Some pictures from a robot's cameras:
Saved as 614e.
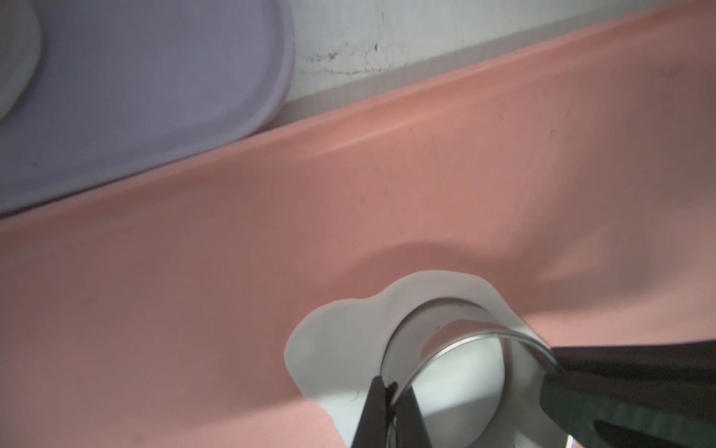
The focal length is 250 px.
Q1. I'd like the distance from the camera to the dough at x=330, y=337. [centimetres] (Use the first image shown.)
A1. 11.4 centimetres or so.

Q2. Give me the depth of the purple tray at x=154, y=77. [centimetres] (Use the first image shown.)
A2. Close to 9.2 centimetres.

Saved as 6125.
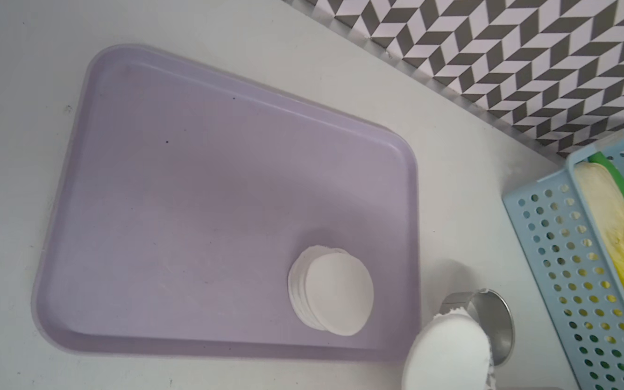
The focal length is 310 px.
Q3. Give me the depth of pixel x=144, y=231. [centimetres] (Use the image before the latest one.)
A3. I'd estimate 9.7 centimetres.

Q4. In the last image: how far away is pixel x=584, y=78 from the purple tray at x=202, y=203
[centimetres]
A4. Just about 51.6 centimetres.

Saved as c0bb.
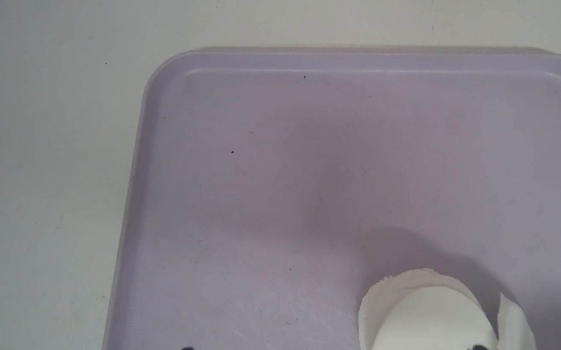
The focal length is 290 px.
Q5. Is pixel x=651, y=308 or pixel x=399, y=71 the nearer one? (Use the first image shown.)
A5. Pixel x=399, y=71 sits closer.

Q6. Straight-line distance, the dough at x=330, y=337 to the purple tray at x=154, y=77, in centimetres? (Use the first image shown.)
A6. Looks like 11.8 centimetres.

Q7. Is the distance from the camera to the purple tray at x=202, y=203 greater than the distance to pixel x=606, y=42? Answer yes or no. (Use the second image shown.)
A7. No.

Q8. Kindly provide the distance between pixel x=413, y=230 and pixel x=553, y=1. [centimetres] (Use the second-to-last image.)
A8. I get 28.2 centimetres.

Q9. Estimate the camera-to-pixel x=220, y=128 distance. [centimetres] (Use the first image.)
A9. Close to 9.8 centimetres.

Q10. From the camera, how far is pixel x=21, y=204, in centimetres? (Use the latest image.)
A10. 23.7 centimetres, roughly.

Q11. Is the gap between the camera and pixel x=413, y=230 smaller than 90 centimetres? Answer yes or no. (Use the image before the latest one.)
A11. Yes.

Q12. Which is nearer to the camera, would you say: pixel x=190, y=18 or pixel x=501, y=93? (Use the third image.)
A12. That would be pixel x=501, y=93.

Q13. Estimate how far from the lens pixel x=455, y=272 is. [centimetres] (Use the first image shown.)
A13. It's 12.2 centimetres away.

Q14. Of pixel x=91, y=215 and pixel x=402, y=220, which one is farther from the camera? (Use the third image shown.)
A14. Pixel x=91, y=215 is the farther one.

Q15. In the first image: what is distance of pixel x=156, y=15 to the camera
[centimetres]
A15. Roughly 9.1 centimetres.

